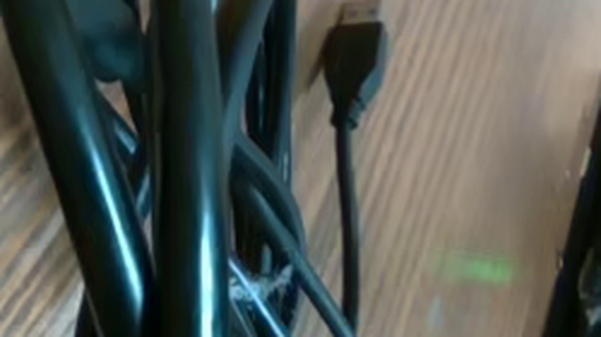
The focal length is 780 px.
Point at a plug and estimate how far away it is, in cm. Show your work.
Pixel: (354, 49)
Endpoints: (323, 62), (385, 62)
Apparent span = 385 - 323 = 62 px
Real span: about 1.9 cm
Depth = focal length * real span / apparent span = 780 * 1.9 / 62 = 23.9 cm
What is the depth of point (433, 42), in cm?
29.8
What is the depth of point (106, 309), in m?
0.07
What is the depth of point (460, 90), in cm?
31.6
